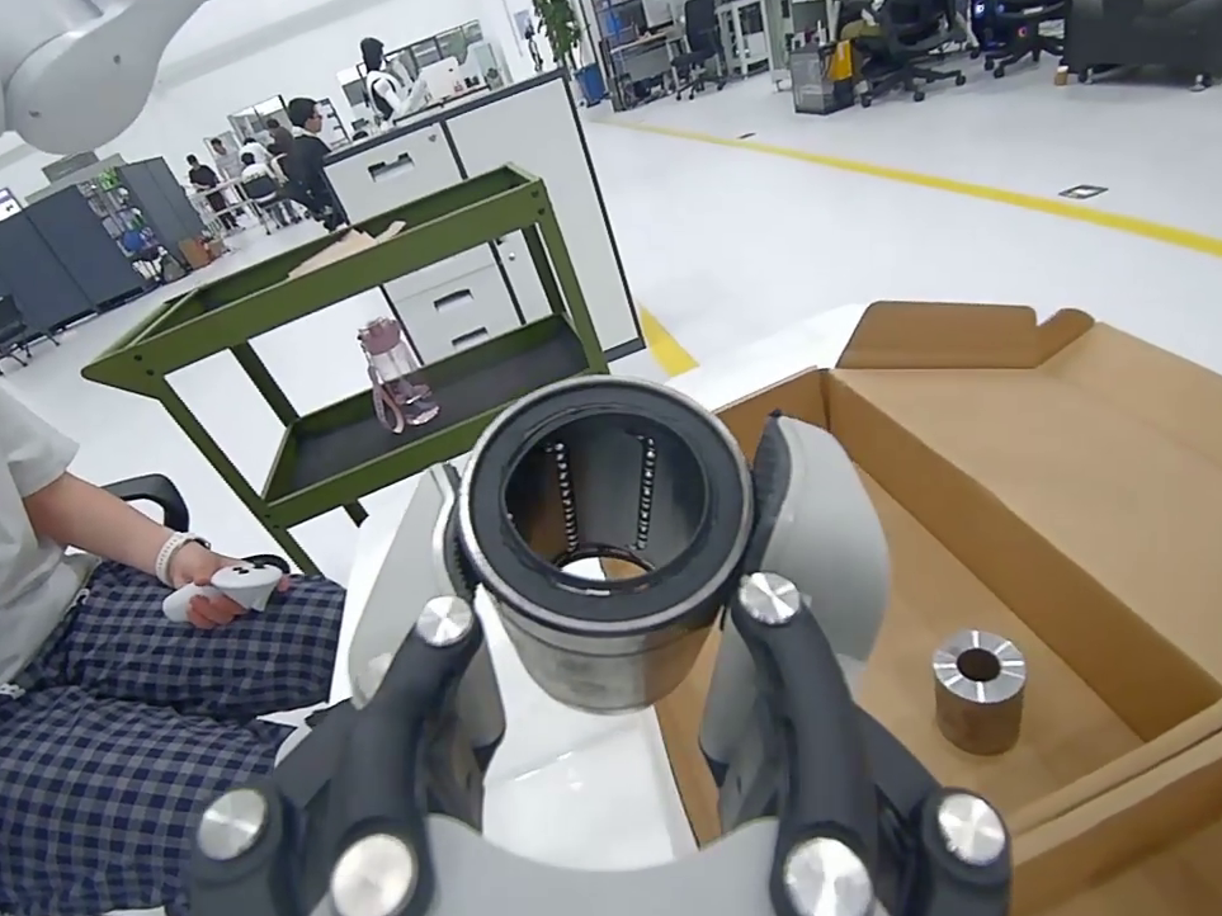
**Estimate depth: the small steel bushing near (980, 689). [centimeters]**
26.0

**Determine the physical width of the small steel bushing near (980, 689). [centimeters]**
3.7

